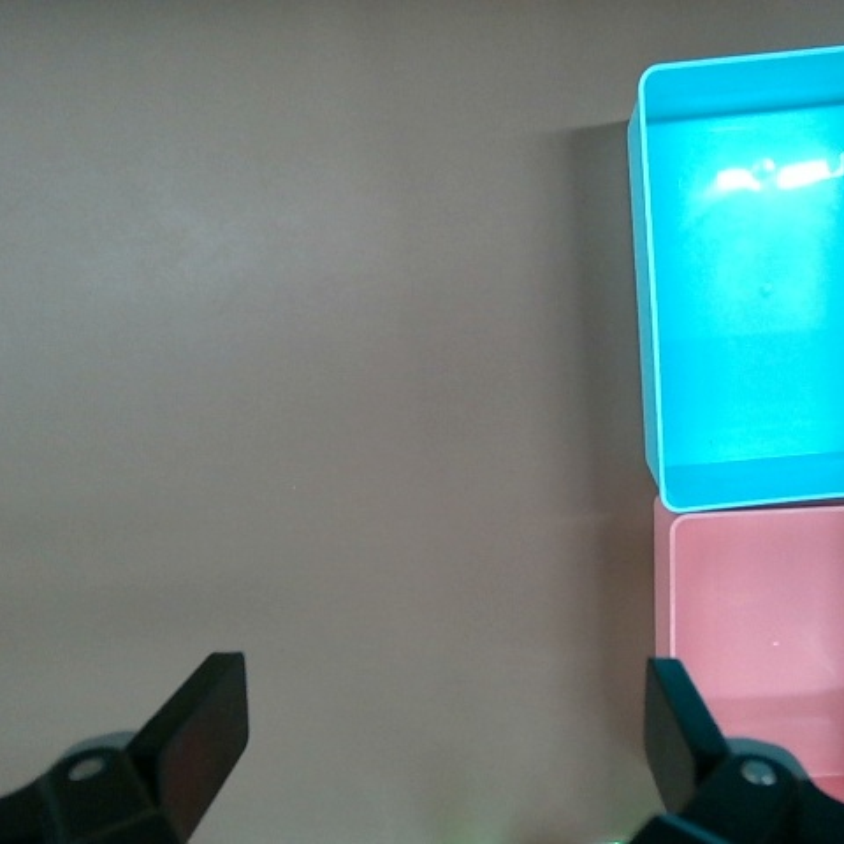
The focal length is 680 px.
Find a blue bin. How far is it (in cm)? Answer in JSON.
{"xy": [811, 183], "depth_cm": 57.1}
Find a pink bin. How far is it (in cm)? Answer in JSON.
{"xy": [818, 623], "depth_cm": 63.6}
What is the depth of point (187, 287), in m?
0.59
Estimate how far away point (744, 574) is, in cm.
62.9
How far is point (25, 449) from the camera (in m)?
0.62
